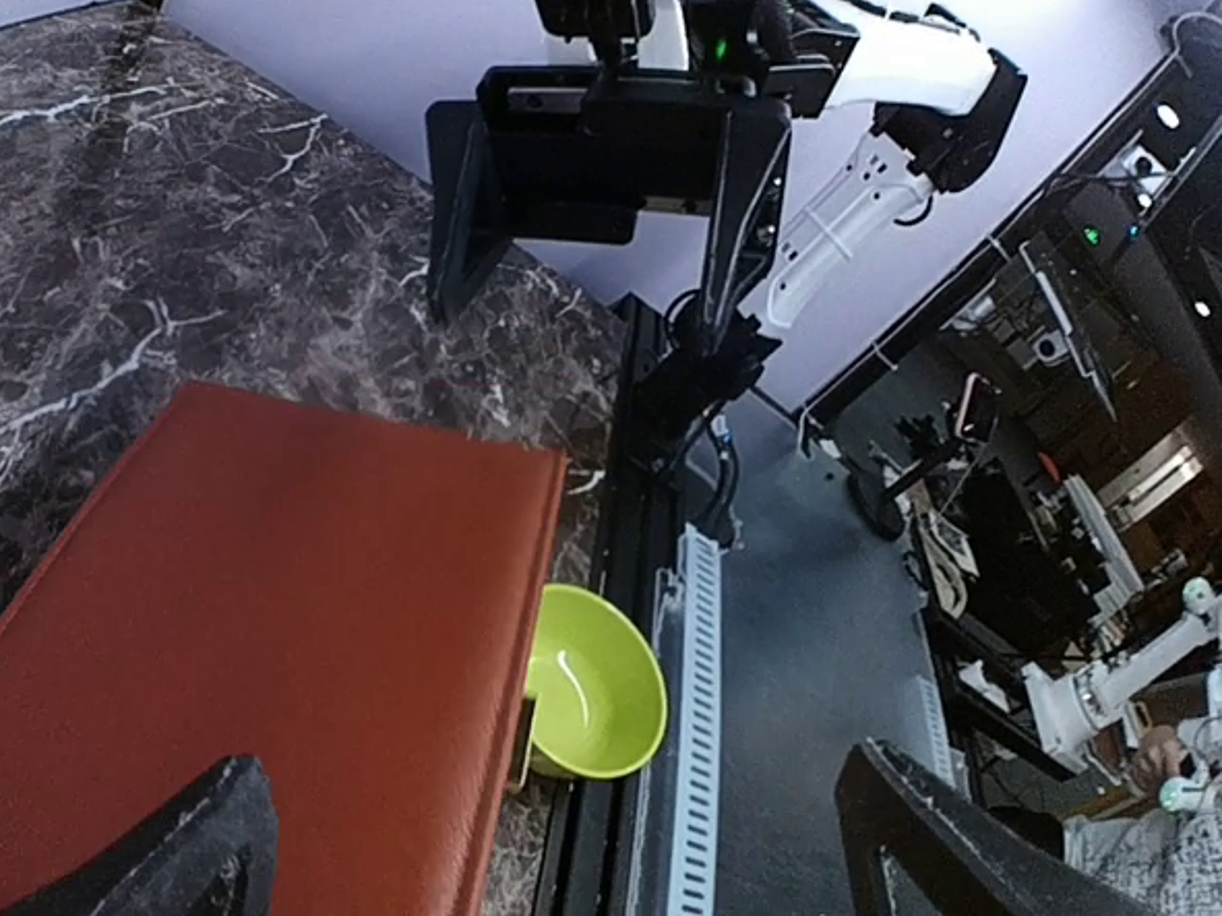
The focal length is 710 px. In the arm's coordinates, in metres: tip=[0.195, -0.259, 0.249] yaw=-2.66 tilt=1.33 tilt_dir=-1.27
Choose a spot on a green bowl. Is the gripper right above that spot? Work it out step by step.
Green bowl: pixel (594, 673)
Spot straight below the gripper: (308, 892)
Offset right in the image ~ 0.181 m
Offset up in the image ~ 0.175 m
Image right, in the arm's axes = (cos(yaw), sin(yaw)) = (cos(-2.66), sin(-2.66)) = (-0.886, -0.463)
Image up, in the arm's axes = (-sin(yaw), cos(yaw)) = (0.463, -0.886)
Move = offset right * image right + offset up * image up = 0.181 * (-0.886, -0.463) + 0.175 * (0.463, -0.886) = (-0.079, -0.239) m
Target = tip + move = (0.195, -0.259) + (-0.079, -0.239) = (0.116, -0.498) m
Length of the move = sqrt((-0.079)**2 + (-0.239)**2) = 0.252 m
Lined up (within 0.02 m)? 0.252 >= 0.02, so no
